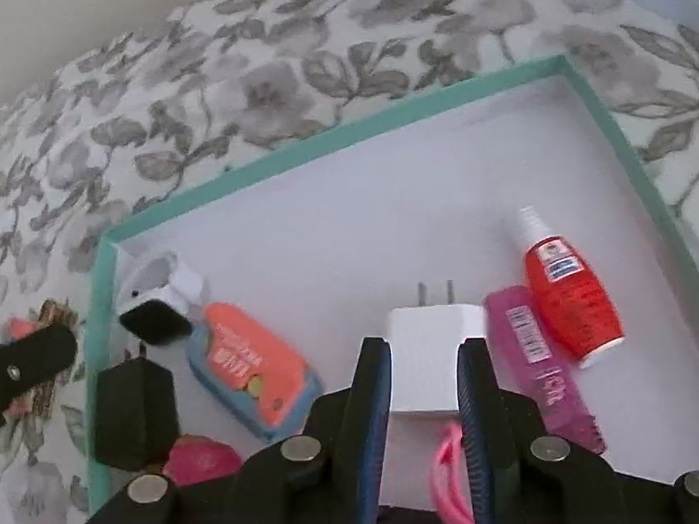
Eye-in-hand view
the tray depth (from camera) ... 256 mm
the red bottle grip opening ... 26 mm
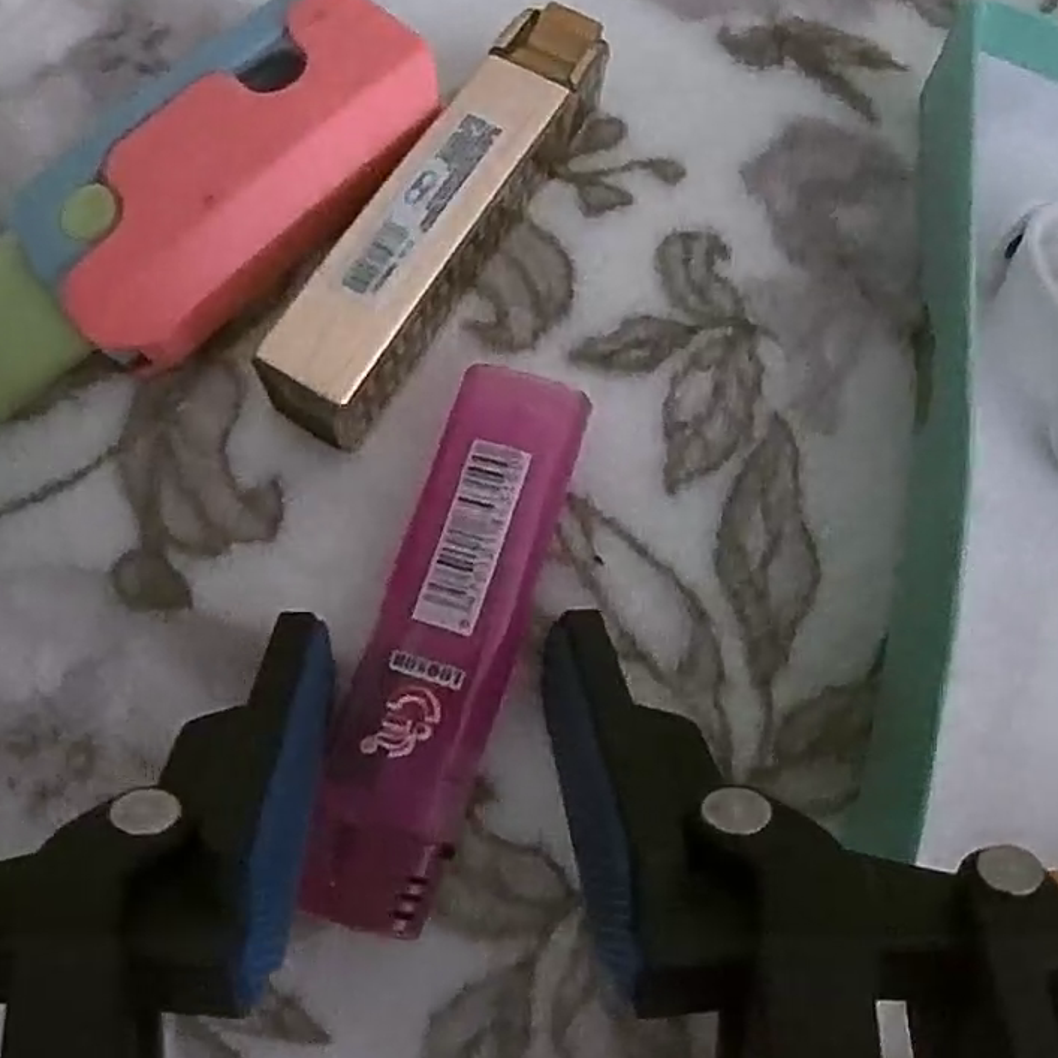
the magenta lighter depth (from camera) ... 115 mm
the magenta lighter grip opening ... 19 mm
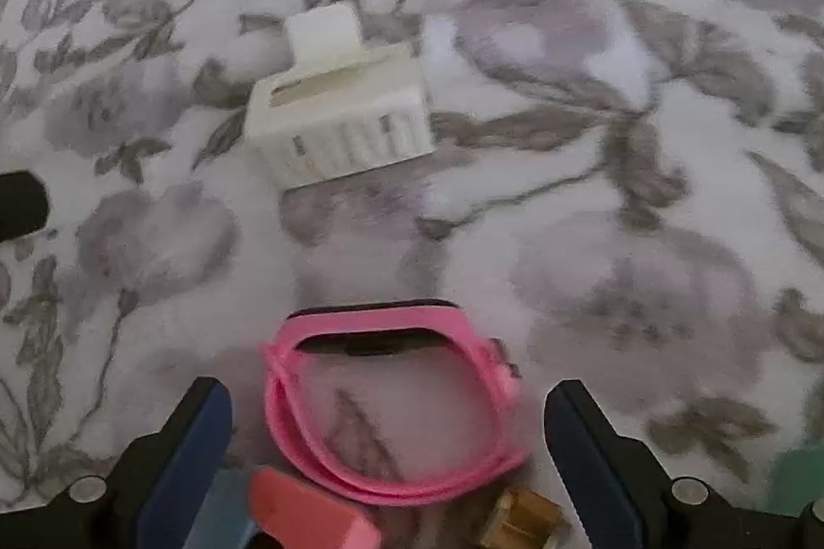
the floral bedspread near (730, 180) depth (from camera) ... 140 mm
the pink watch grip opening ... 60 mm
